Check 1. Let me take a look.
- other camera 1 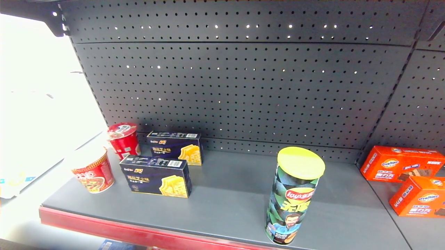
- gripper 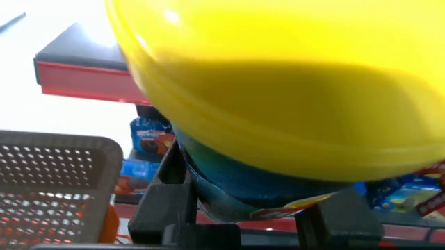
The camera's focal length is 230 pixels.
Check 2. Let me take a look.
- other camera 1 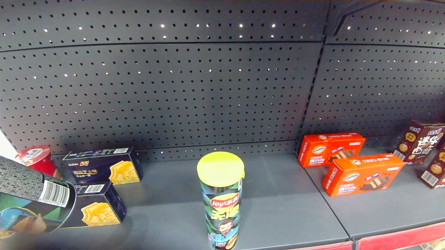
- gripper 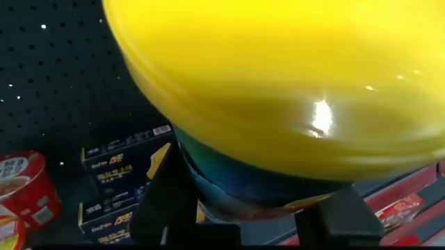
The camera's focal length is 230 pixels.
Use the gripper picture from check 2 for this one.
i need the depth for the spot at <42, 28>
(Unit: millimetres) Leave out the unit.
305
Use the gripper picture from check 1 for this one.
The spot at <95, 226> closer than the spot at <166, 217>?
No.
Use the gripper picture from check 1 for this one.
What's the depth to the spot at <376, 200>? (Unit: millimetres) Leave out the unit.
658
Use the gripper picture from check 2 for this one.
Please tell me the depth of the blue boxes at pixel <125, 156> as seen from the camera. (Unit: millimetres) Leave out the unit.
374
